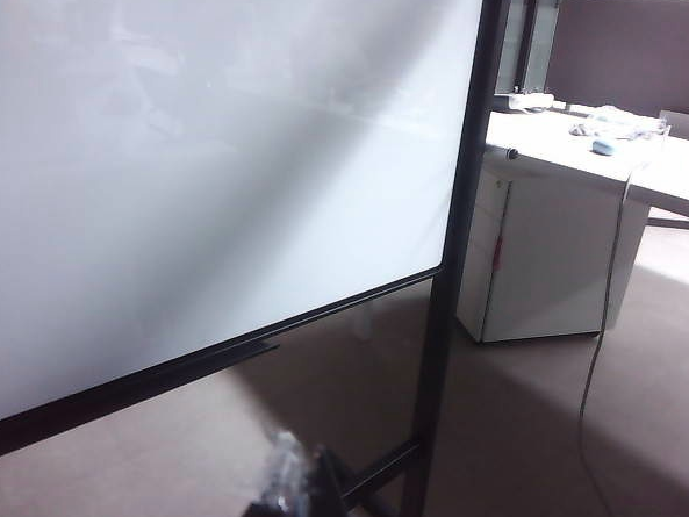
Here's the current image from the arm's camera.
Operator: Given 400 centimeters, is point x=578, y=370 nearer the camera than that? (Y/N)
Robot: Y
